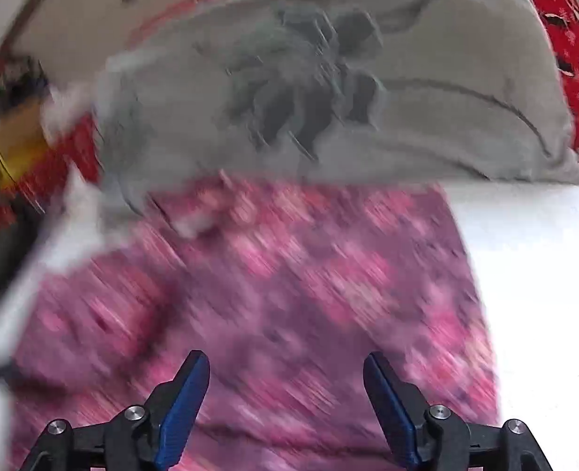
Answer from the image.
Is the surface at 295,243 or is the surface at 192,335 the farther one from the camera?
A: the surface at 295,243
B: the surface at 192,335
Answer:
A: the surface at 295,243
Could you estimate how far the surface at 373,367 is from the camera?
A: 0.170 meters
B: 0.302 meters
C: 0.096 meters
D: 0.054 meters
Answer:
C: 0.096 meters
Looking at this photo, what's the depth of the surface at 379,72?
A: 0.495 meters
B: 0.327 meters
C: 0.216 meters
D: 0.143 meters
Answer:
C: 0.216 meters
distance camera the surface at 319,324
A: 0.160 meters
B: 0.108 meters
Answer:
A: 0.160 meters
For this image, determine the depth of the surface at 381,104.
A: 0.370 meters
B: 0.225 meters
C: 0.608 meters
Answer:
B: 0.225 meters
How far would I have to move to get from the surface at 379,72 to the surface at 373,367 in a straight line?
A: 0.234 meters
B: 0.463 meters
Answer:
A: 0.234 meters
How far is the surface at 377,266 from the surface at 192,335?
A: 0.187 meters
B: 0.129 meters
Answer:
B: 0.129 meters
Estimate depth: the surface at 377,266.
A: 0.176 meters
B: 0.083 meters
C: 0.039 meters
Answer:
A: 0.176 meters
